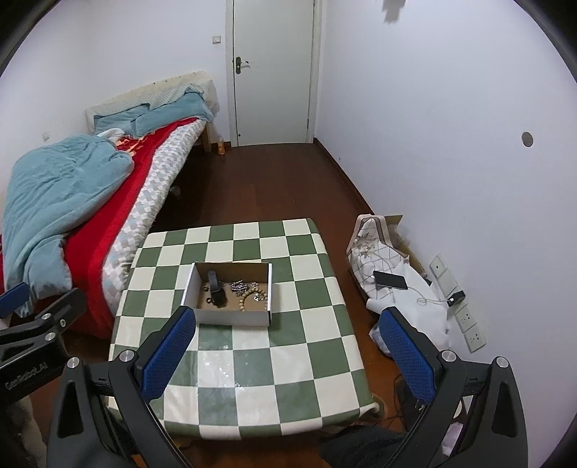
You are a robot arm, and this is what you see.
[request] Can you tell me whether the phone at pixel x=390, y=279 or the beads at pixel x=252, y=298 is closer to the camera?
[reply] beads
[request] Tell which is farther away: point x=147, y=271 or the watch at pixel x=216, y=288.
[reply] point x=147, y=271
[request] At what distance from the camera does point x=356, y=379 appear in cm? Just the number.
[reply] 36.6
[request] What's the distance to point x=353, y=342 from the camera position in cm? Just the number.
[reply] 42.7
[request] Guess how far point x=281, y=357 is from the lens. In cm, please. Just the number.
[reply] 40.3
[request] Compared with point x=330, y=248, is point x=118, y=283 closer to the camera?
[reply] yes
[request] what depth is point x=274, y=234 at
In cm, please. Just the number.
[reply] 64.9
